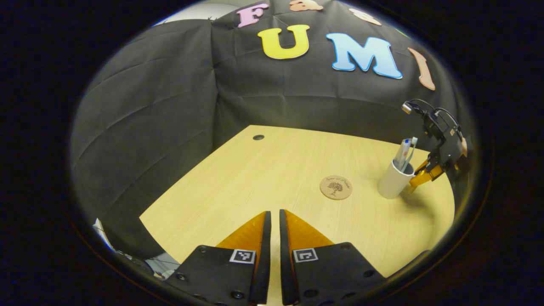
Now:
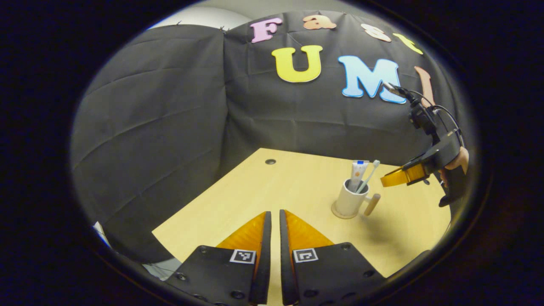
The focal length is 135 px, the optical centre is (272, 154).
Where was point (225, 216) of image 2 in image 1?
[206, 193]
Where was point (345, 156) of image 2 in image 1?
[338, 130]
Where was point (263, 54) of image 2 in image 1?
[249, 36]
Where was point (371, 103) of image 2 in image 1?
[364, 76]
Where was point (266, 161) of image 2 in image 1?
[254, 137]
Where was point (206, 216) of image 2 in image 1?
[188, 194]
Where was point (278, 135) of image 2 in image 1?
[268, 112]
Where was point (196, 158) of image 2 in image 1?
[187, 141]
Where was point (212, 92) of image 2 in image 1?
[200, 76]
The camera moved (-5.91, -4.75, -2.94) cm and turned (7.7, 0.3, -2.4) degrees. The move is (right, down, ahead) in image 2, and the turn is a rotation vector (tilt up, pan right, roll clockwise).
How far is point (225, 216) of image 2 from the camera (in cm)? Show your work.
In image 1: (206, 193)
Lens distortion: too large to triangulate
Estimated depth ~ 36.2 cm
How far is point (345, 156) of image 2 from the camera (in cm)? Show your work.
In image 1: (338, 130)
Lens distortion: too large to triangulate
Estimated depth ~ 74.9 cm
